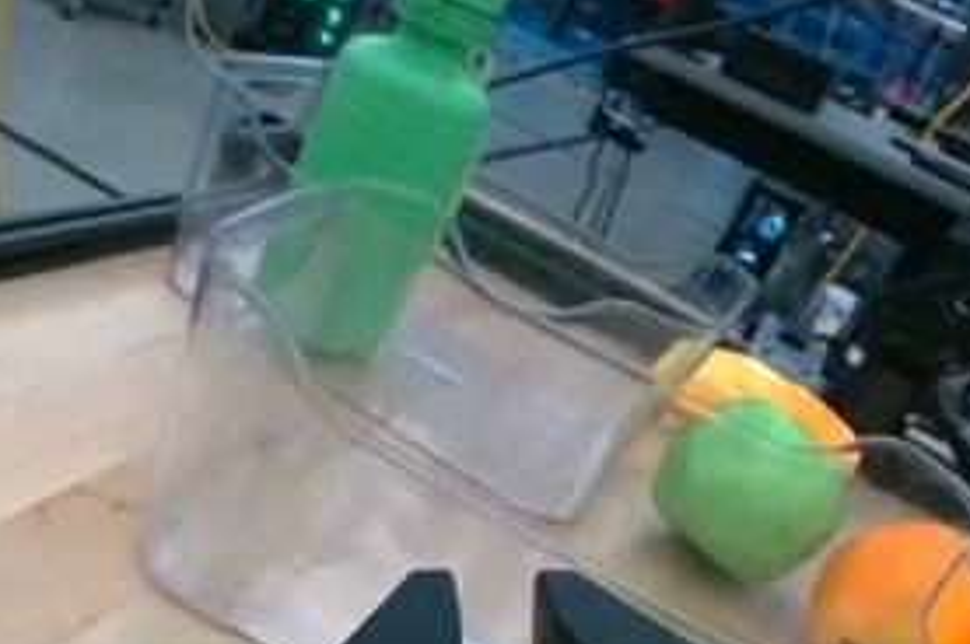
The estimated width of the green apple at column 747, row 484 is 3.0 inches.
